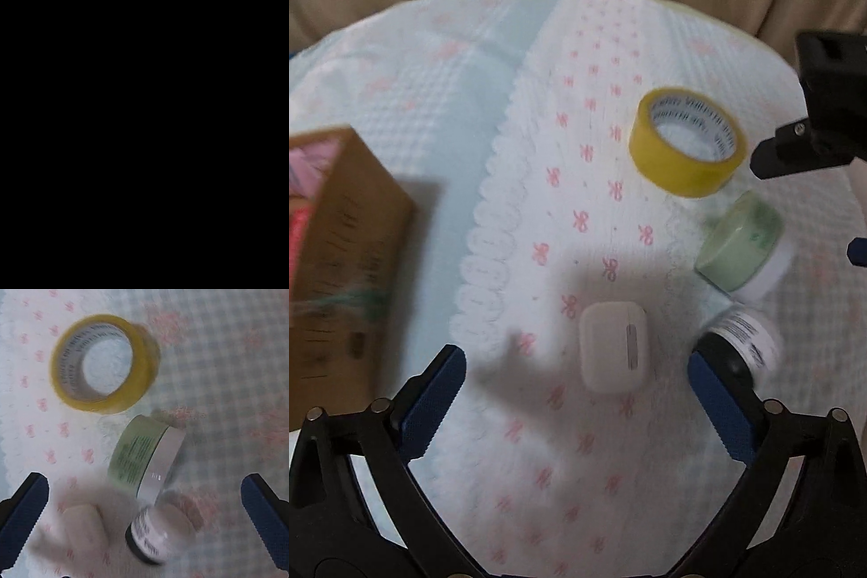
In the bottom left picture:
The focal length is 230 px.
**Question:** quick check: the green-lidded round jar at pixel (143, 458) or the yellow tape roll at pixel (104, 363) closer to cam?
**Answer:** the green-lidded round jar

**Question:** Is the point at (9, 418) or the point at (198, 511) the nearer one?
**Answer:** the point at (198, 511)

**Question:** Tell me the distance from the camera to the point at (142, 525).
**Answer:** 0.172 m

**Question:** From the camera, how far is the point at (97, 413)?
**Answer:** 0.223 m

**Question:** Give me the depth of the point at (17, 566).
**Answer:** 0.243 m

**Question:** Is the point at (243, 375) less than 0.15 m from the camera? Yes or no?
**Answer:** no

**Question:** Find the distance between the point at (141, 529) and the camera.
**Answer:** 0.172 m

